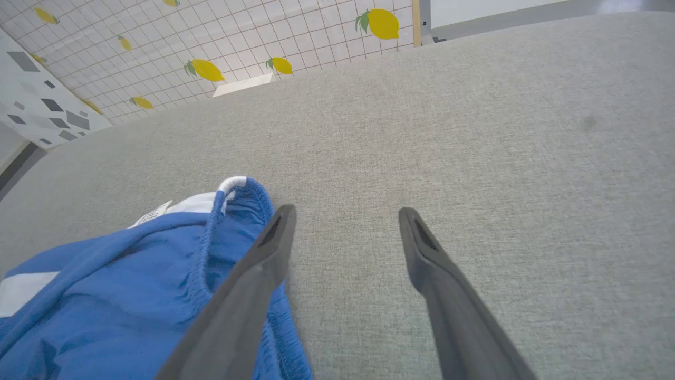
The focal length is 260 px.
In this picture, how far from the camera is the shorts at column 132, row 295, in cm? 16 cm.
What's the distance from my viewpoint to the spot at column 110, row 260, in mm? 182 mm.
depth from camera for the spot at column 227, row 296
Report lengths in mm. 67 mm.
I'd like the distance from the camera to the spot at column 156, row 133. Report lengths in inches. 14 in.
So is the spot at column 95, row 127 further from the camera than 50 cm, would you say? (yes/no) Yes.
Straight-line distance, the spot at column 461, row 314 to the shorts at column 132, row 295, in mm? 186 mm.
